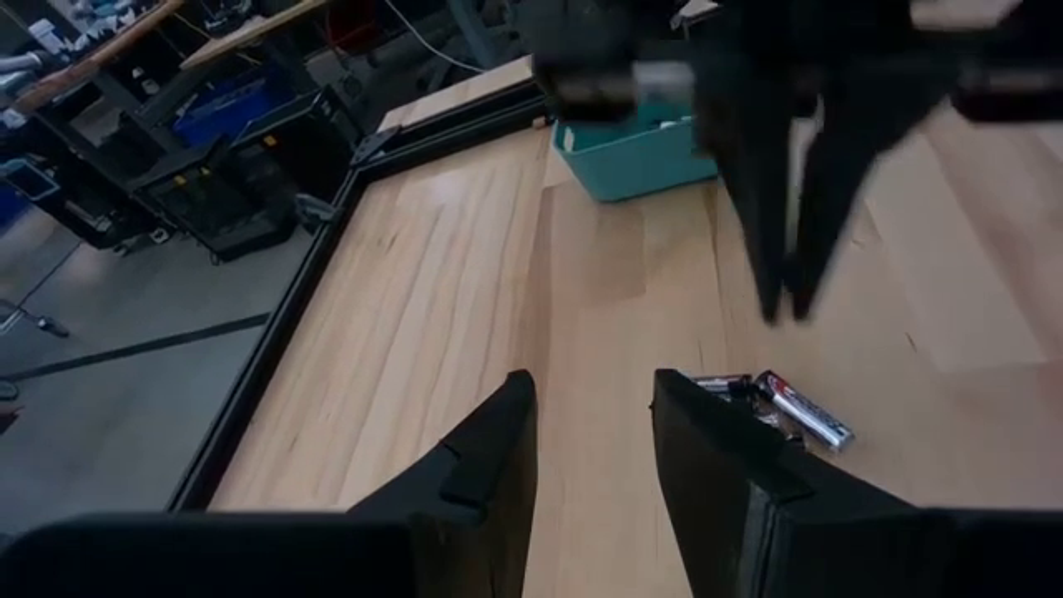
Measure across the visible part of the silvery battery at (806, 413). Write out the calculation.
True size ≈ 5.0 cm
Edges: (759, 376), (845, 443)
Size in the image = √((845 - 759)² + (443 - 376)²) = 109 px
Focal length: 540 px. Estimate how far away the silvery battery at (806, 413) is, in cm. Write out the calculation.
Depth = focal length × true size / size in the image = 540 × 5.0 / 109 = 24.8 cm
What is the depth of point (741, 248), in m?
0.346
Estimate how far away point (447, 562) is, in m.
0.047
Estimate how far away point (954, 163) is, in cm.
31.8
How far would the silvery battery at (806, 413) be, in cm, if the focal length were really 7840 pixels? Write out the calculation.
Depth = focal length × true size / size in the image = 7840 × 5.0 / 109 = 359.6 cm
